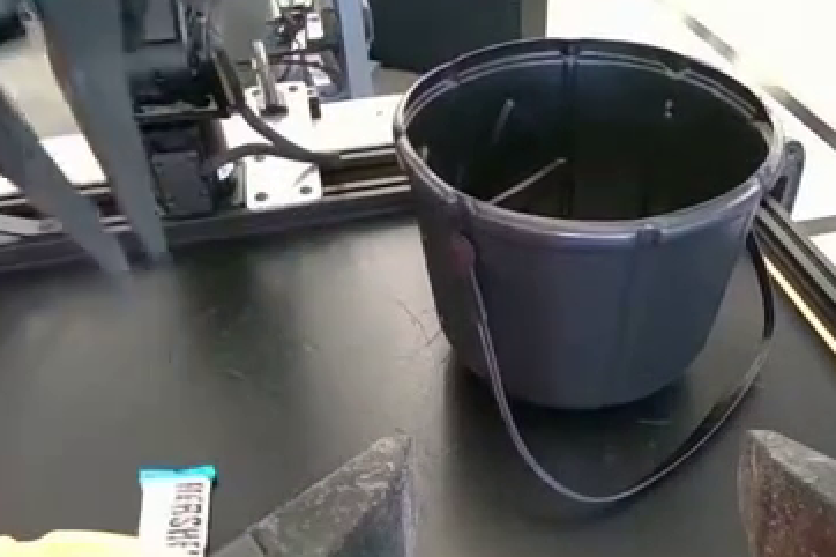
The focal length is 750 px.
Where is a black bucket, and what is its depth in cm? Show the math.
Pixel: (594, 156)
Endpoints: (564, 41), (664, 387)
Span in the image = sqrt((664 - 564)^2 + (387 - 41)^2) = 360 px
Actual span: about 19.4 cm
Depth = focal length * actual span / span in the image = 750 * 19.4 / 360 = 40.4 cm
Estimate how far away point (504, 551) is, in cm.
33.7
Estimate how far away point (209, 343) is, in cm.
44.0
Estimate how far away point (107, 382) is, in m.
0.42
